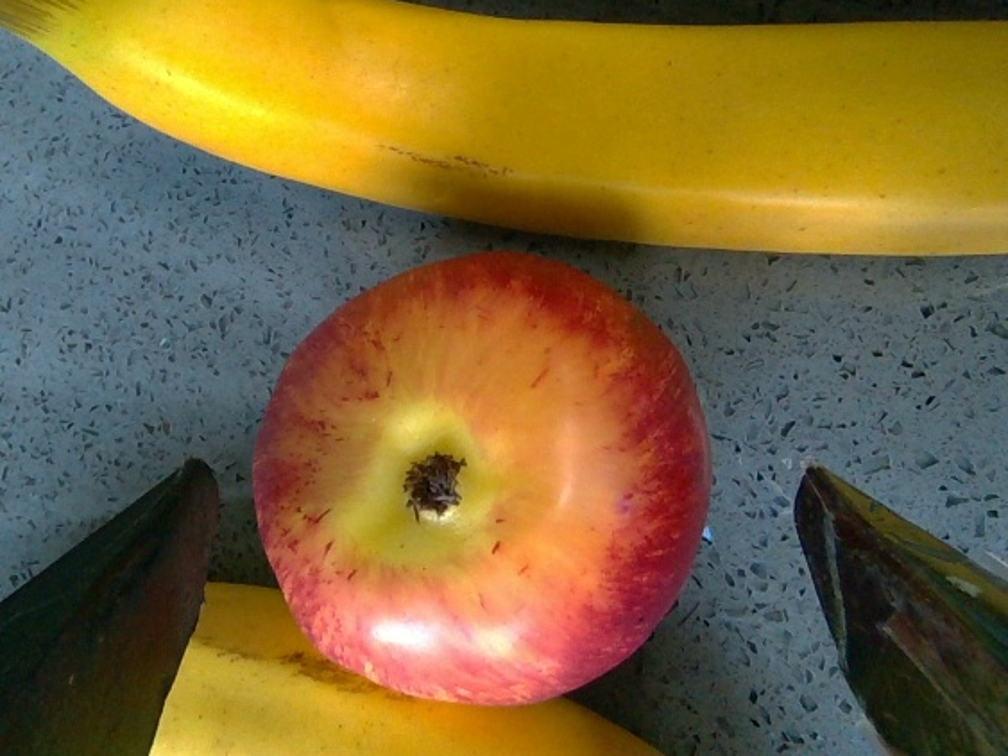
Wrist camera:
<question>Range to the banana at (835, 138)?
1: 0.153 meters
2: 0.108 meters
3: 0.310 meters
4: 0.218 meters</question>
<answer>2</answer>
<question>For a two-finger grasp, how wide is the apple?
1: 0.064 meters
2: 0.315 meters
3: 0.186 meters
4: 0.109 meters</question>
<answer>1</answer>
